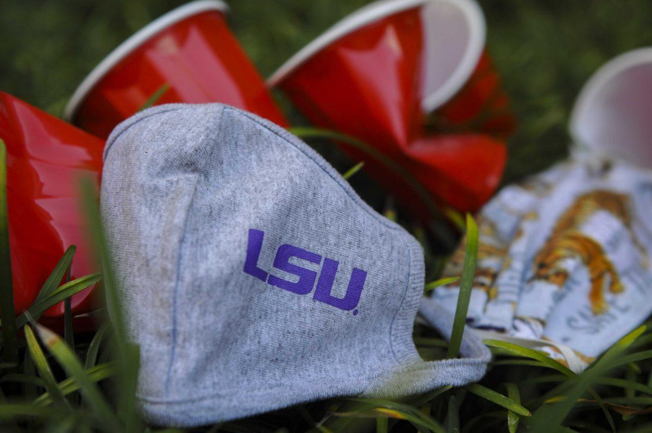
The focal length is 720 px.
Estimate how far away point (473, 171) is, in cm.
45.6
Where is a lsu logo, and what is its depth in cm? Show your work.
Pixel: (304, 273)
Endpoints: (247, 251), (359, 295)
Span in pixels = √((359 - 247)² + (295 - 251)²) = 120 px
True span ≈ 5.0 cm
Distance from the camera = focal length × true span / span in pixels = 720 × 5.0 / 120 = 30.0 cm
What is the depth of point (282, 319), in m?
0.296
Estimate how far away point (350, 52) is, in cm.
43.1
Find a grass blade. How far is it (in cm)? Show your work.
Pixel: (465, 287)
Endpoints: (454, 357), (472, 218)
Span in pixels = √((472 - 454)² + (357 - 218)²) = 140 px
True span ≈ 6.3 cm
Distance from the camera = focal length × true span / span in pixels = 720 × 6.3 / 140 = 32.4 cm
